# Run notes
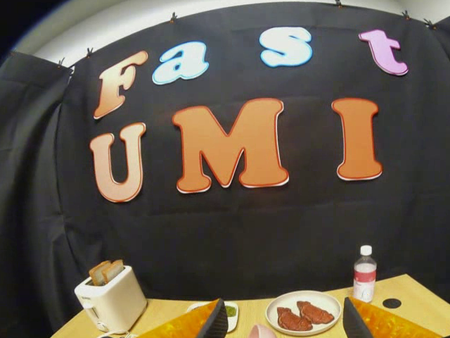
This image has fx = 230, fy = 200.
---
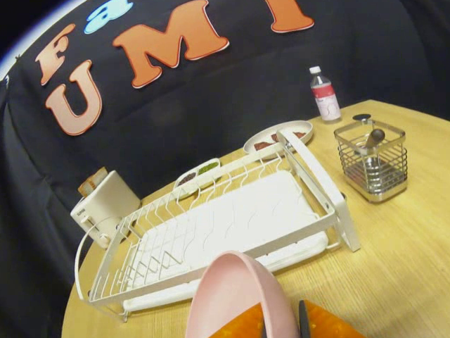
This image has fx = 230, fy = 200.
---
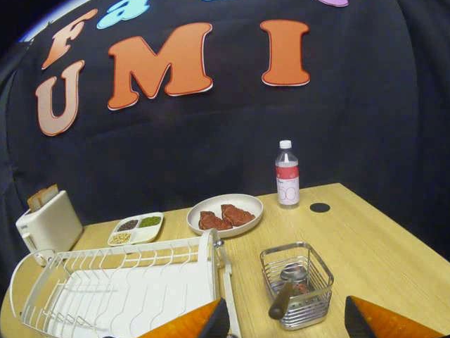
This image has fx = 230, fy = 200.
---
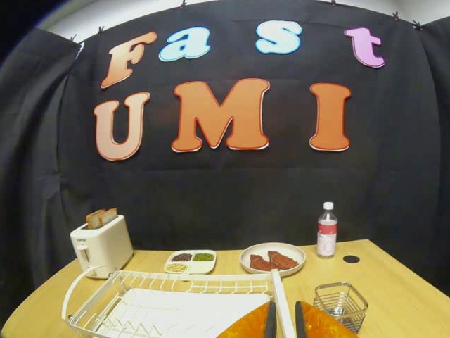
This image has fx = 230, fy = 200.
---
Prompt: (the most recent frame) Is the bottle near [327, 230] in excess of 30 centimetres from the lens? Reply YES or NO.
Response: YES

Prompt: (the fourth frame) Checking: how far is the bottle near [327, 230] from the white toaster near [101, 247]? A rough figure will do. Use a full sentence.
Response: A straight line from the bottle near [327, 230] to the white toaster near [101, 247] would be 66 centimetres long.

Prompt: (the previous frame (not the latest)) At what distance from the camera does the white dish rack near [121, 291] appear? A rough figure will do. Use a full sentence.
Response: The depth of the white dish rack near [121, 291] is 35 centimetres.

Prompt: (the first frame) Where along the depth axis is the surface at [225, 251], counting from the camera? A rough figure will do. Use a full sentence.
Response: From where the picture was taken, the surface at [225, 251] is about 67 centimetres away.

